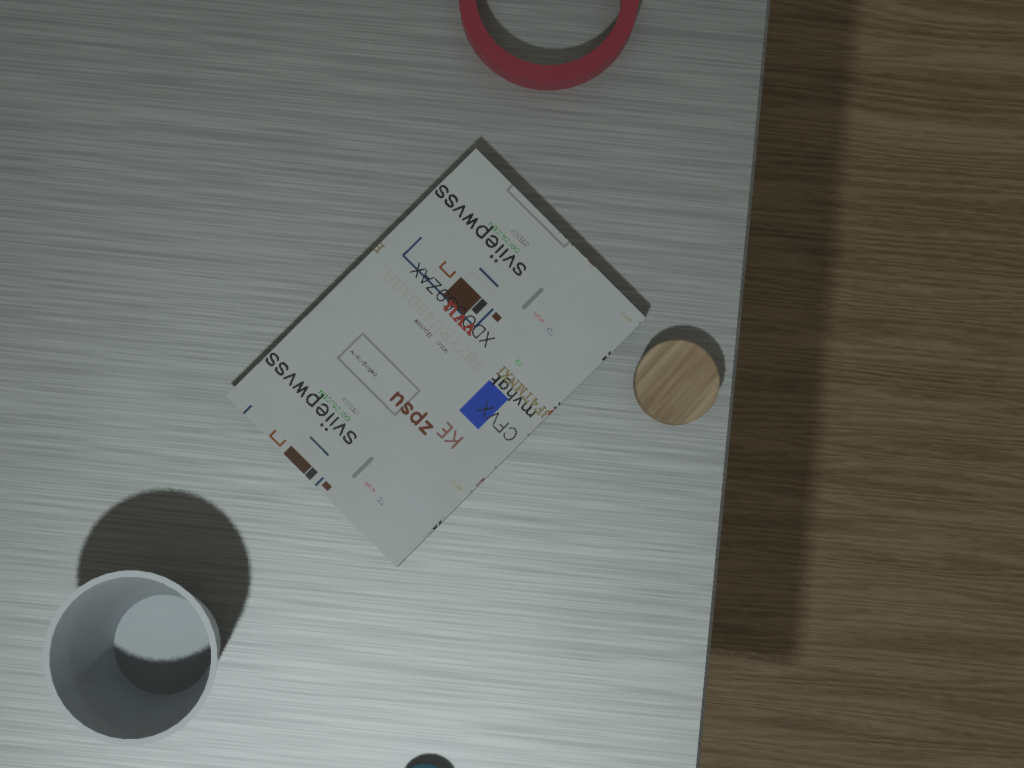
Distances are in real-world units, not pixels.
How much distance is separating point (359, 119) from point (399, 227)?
0.07 m

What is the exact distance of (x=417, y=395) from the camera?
1157 mm

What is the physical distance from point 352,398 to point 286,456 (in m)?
0.04

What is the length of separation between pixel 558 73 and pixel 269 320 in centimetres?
19.8

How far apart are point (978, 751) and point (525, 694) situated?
75.9 cm

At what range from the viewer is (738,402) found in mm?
1832

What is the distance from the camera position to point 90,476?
1173 millimetres

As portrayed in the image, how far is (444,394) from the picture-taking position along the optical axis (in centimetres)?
115.7

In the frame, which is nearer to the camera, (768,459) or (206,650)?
(206,650)

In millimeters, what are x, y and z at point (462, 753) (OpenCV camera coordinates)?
(-26, 191, 1165)

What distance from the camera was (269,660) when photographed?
116.7 cm

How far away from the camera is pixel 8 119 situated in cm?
118.3

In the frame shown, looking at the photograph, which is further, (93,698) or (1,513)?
(1,513)

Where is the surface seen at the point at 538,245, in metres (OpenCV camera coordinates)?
(0.014, -0.071, 1.161)

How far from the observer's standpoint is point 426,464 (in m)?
1.16

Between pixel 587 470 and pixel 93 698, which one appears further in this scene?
pixel 587 470

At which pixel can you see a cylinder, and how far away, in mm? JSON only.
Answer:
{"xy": [676, 382], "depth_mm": 1154}

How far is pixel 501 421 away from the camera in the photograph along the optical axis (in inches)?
45.51
